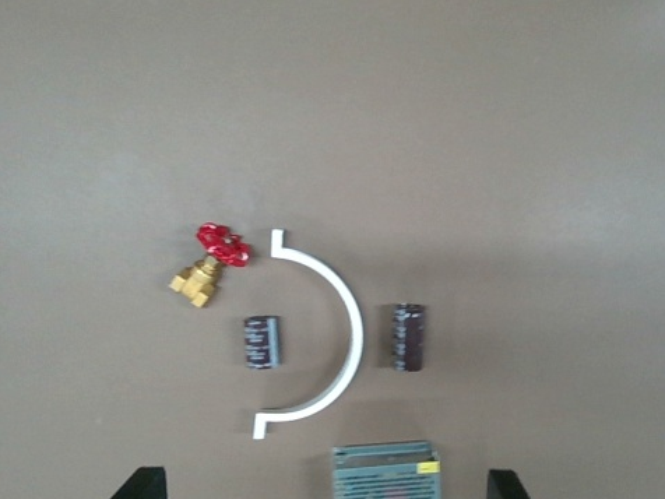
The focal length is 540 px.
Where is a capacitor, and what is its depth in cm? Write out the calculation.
Position in the image: (261, 329)
Opposite edges: (262, 316), (262, 368)
Span in pixels = 368 - 316 = 52 px
Real span ~ 4.8 cm
Depth = focal length * real span / span in pixels = 540 * 4.8 / 52 = 49.8 cm
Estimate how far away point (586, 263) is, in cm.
54.5
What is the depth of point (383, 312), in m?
0.531
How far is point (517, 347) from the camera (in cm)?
54.7
